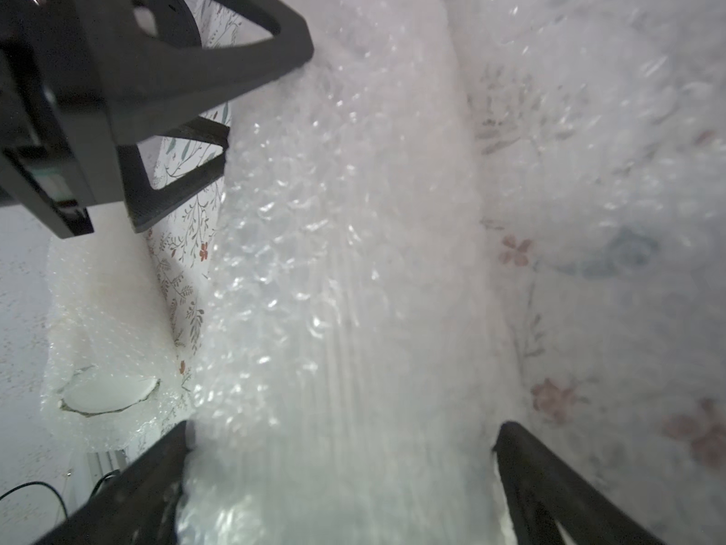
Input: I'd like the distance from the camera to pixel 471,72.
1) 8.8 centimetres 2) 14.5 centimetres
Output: 2
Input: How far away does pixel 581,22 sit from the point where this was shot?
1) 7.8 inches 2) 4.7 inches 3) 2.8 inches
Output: 2
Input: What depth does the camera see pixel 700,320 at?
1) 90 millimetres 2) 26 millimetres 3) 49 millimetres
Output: 1
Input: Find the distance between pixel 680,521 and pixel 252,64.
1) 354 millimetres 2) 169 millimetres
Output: 2
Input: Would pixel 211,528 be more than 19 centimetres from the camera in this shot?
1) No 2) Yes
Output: 1
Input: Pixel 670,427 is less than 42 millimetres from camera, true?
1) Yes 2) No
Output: 2
